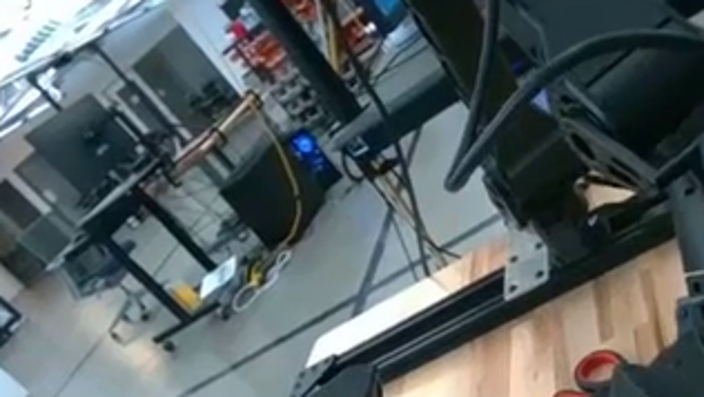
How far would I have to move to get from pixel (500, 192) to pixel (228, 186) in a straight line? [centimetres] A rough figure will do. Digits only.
428
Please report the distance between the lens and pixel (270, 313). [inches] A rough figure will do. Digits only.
163
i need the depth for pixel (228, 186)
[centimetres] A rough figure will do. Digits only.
481
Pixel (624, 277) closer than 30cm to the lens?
no
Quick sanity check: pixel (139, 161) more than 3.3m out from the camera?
yes
